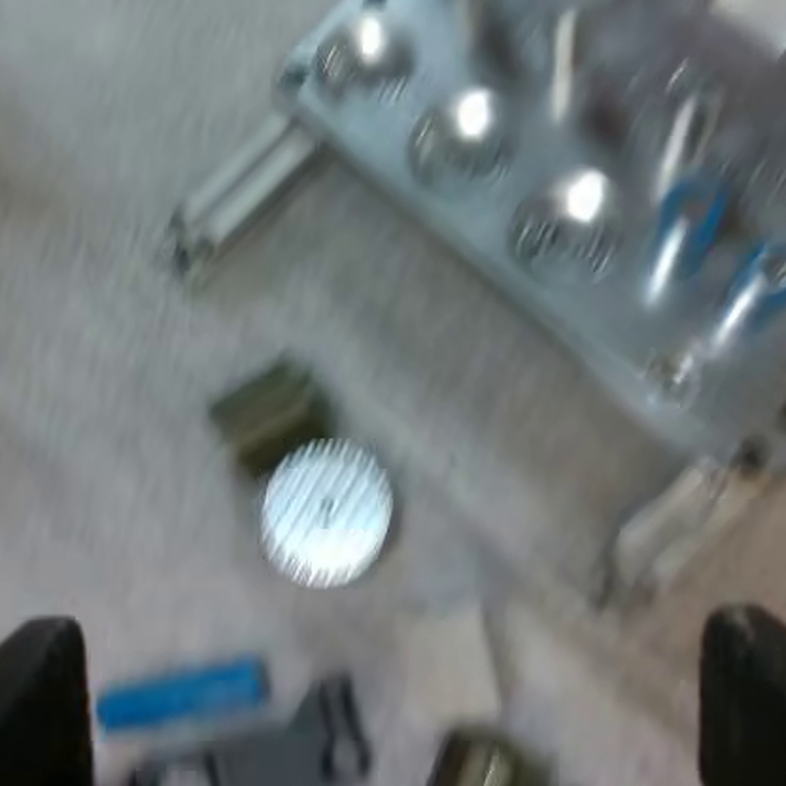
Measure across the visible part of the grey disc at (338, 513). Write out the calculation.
Physical size ≈ 5.1 cm
Endpoints: (259, 513), (393, 513)
Size in pixels = 393 - 259 = 134 px
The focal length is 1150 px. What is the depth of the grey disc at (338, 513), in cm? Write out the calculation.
Distance from the camera = focal length · physical size / size in pixels = 1150 · 5.1 / 134 = 43.8 cm
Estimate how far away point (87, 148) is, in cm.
50.9
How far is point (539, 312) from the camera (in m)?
0.422
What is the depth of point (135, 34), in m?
0.516
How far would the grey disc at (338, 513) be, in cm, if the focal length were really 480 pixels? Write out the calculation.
Distance from the camera = focal length · physical size / size in pixels = 480 · 5.1 / 134 = 18.3 cm
